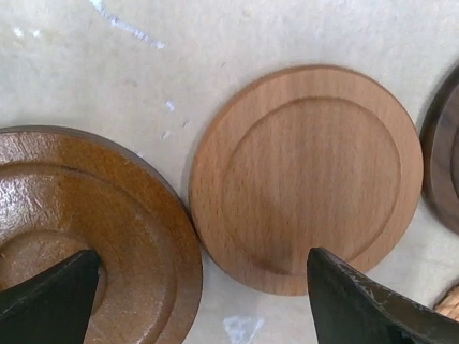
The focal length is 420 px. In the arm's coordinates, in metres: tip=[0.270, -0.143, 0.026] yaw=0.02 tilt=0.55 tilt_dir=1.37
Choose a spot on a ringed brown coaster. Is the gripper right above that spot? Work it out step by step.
Ringed brown coaster: at (11, 200)
Spot straight below the gripper: (200, 251)
Error right in the image: about -0.063 m
Error up in the image: about 0.023 m
Image right, in the arm's axes = (cos(yaw), sin(yaw)) = (cos(0.02), sin(0.02)) = (1.000, 0.020)
Image up, in the arm's axes = (-sin(yaw), cos(yaw)) = (-0.020, 1.000)
Move = error right * image right + error up * image up = -0.063 * (1.000, 0.020) + 0.023 * (-0.020, 1.000) = (-0.063, 0.022) m
New position = tip + move = (0.270, -0.143) + (-0.063, 0.022) = (0.207, -0.121) m
Distance to move = sqrt((-0.063)^2 + 0.022^2) = 0.067 m
Lined up (within 0.02 m)? 0.067 >= 0.02, so no
